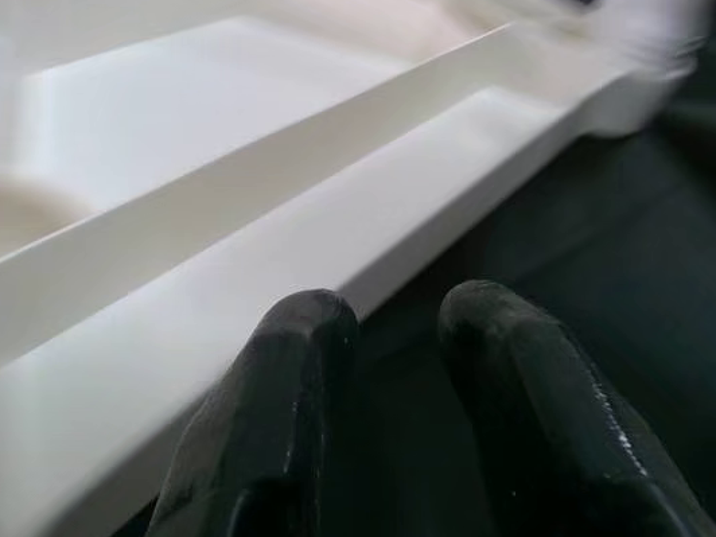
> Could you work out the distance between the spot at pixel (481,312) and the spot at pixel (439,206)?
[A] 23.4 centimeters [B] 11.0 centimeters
B
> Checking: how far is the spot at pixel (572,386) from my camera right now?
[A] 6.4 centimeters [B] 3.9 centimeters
A
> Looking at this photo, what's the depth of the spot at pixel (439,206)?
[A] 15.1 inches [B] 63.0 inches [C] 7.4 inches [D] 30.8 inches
C
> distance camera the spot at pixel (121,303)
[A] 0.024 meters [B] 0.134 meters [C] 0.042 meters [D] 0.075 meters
B
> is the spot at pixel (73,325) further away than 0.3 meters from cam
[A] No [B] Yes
A
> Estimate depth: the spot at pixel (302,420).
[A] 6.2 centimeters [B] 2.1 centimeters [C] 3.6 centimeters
A
